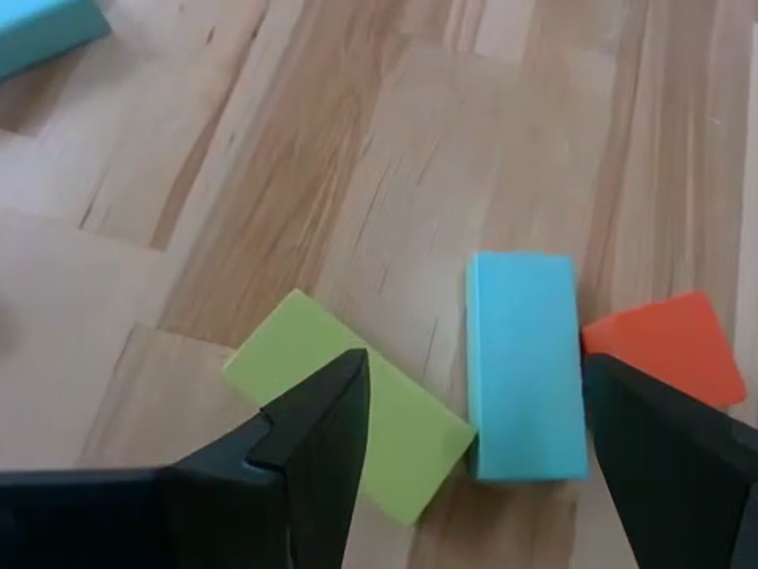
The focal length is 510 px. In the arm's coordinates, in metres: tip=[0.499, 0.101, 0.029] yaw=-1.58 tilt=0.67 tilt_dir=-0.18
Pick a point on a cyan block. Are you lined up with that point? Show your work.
Cyan block: pixel (525, 364)
Spot straight below the gripper: (472, 392)
Error right in the picture ~ 0.014 m
Error up in the picture ~ 0.008 m
Picture right, in the arm's axes = (cos(yaw), sin(yaw)) = (cos(-1.58), sin(-1.58)) = (-0.009, -1.000)
Picture up, in the arm's axes = (-sin(yaw), cos(yaw)) = (1.000, -0.009)
Move = error right * picture right + error up * picture up = 0.014 * (-0.009, -1.000) + 0.008 * (1.000, -0.009) = (0.008, -0.014) m
Target = tip + move = (0.499, 0.101) + (0.008, -0.014) = (0.507, 0.087) m
Distance to move = sqrt(0.008**2 + (-0.014)**2) = 0.016 m
Lined up (within 0.02 m)? 0.016 < 0.02, so yes
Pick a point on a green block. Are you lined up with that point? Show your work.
Green block: pixel (405, 437)
Spot straight below the gripper: (472, 392)
Error right in the picture ~ -0.018 m
Error up in the picture ~ -0.011 m
Picture right, in the arm's axes = (cos(yaw), sin(yaw)) = (cos(-1.58), sin(-1.58)) = (-0.009, -1.000)
Picture up, in the arm's axes = (-sin(yaw), cos(yaw)) = (1.000, -0.009)
Move = error right * picture right + error up * picture up = -0.018 * (-0.009, -1.000) + (-0.011) * (1.000, -0.009) = (-0.011, 0.018) m
Target = tip + move = (0.499, 0.101) + (-0.011, 0.018) = (0.488, 0.119) m
Distance to move = sqrt((-0.011)**2 + 0.018**2) = 0.021 m
Lined up (within 0.02 m)? 0.021 >= 0.02, so no
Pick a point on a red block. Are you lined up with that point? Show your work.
Red block: pixel (667, 348)
Spot straight below the gripper: (472, 392)
Error right in the picture ~ 0.047 m
Error up in the picture ~ 0.009 m
Picture right, in the arm's axes = (cos(yaw), sin(yaw)) = (cos(-1.58), sin(-1.58)) = (-0.009, -1.000)
Picture up, in the arm's axes = (-sin(yaw), cos(yaw)) = (1.000, -0.009)
Move = error right * picture right + error up * picture up = 0.047 * (-0.009, -1.000) + 0.009 * (1.000, -0.009) = (0.009, -0.047) m
Target = tip + move = (0.499, 0.101) + (0.009, -0.047) = (0.508, 0.054) m
Distance to move = sqrt(0.009**2 + (-0.047)**2) = 0.048 m
Lined up (within 0.02 m)? 0.048 >= 0.02, so no
